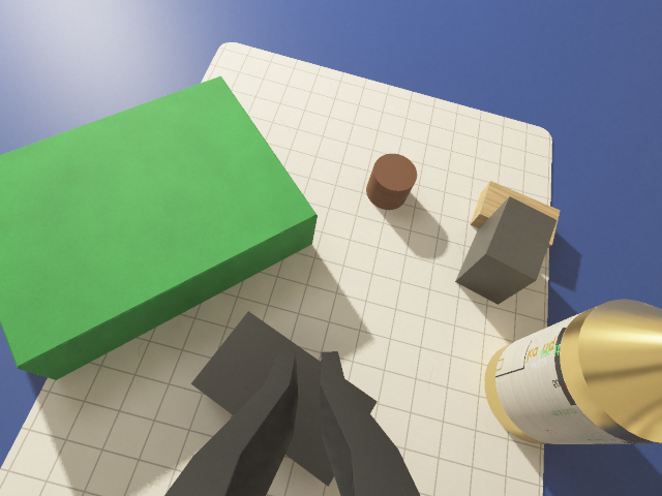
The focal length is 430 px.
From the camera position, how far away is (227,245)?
0.236 m

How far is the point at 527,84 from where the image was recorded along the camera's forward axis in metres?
0.377

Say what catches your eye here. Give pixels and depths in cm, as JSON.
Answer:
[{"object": "block", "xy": [250, 373], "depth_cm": 21.1}, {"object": "box", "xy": [138, 224], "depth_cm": 23.5}, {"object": "cylinder", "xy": [391, 181], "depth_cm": 28.5}, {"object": "bottle", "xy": [583, 378], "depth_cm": 17.8}]

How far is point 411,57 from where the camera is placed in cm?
37.4

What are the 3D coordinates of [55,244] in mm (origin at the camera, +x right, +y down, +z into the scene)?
(-143, -2, 225)

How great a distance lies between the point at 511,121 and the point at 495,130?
0.019 m

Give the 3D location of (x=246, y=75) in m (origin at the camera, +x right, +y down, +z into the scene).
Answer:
(-0.066, -0.136, 0.341)

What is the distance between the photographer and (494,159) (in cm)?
33.6

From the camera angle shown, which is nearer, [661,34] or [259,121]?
[259,121]

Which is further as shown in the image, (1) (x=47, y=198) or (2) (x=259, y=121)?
(2) (x=259, y=121)

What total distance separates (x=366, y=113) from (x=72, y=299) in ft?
0.784

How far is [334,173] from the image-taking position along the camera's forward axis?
0.313 meters

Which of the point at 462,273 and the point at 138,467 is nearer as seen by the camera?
the point at 138,467

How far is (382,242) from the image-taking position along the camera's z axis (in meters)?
0.294

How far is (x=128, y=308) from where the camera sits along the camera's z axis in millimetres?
216

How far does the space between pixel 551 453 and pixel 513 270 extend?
110 millimetres

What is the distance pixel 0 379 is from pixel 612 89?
504 millimetres

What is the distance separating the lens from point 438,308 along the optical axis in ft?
0.917
